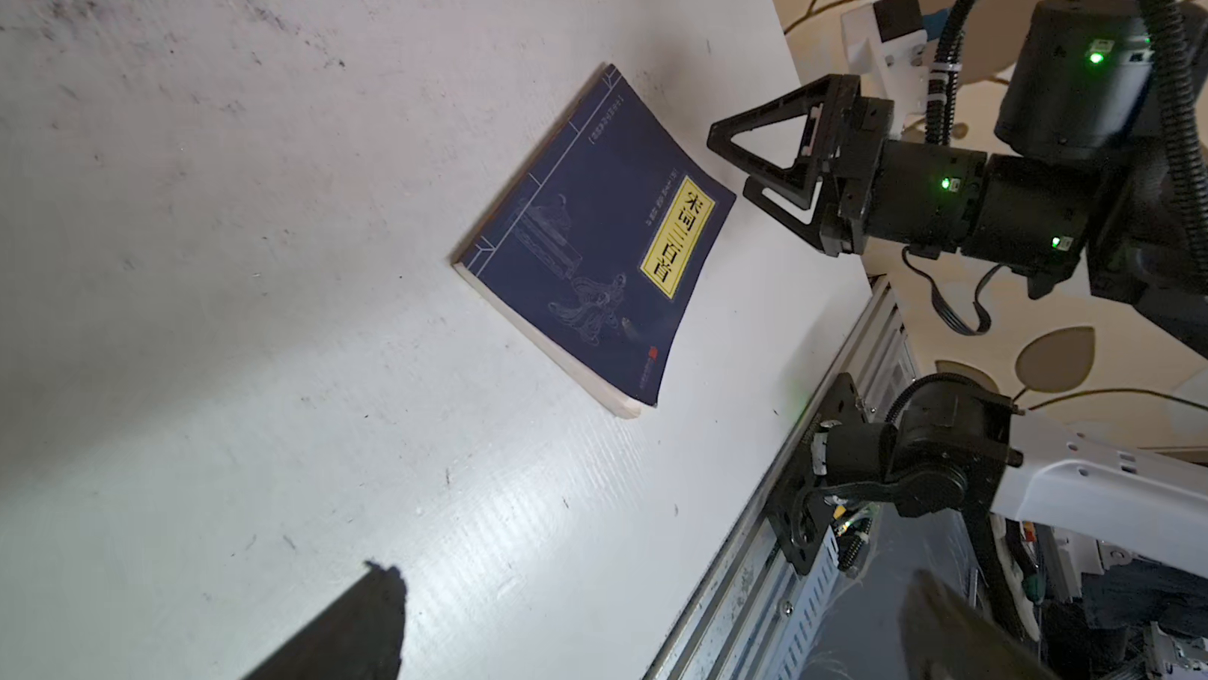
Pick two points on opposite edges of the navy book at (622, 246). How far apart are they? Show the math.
Physical size ≈ 13.0 cm
Edge pixels: (526, 169), (689, 299)
Size in the image = √((689 - 526)² + (299 - 169)²) = 208 px
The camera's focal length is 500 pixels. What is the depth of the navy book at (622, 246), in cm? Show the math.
Distance from the camera = focal length × physical size / size in the image = 500 × 13.0 / 208 = 31.2 cm
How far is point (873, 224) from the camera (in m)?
0.321
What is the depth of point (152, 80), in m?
0.180
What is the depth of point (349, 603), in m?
0.081
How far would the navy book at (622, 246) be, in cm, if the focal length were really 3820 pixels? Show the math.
Distance from the camera = focal length × physical size / size in the image = 3820 × 13.0 / 208 = 238.8 cm
